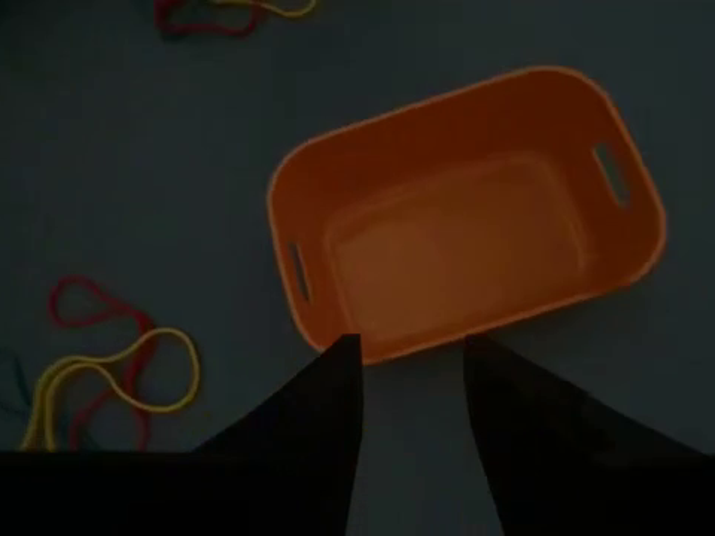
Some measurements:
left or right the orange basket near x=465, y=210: Right
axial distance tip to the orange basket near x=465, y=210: 16 cm
